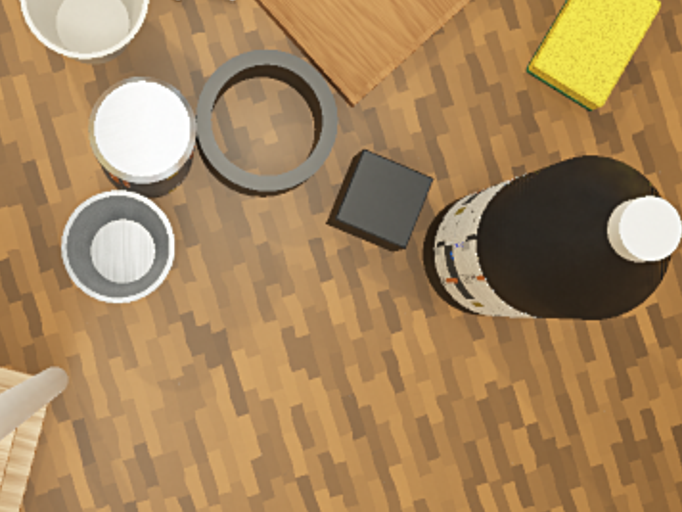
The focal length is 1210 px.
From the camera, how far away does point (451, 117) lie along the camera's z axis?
0.886 metres

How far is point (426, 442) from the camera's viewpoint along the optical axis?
2.868 feet

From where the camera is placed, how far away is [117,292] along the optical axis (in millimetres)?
797

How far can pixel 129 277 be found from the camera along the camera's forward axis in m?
0.845

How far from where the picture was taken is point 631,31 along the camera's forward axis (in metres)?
0.880

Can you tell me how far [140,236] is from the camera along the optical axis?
33.37 inches

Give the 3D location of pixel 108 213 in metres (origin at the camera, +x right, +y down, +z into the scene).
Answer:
(-0.159, -0.029, 0.819)

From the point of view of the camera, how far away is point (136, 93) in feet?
2.408

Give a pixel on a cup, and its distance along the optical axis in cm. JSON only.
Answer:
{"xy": [117, 246], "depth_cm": 84.5}

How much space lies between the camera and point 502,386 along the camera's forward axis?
88.3cm

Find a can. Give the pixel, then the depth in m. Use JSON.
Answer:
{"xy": [142, 137], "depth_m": 0.733}

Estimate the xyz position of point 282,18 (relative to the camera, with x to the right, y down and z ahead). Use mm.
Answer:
(-42, -169, 857)
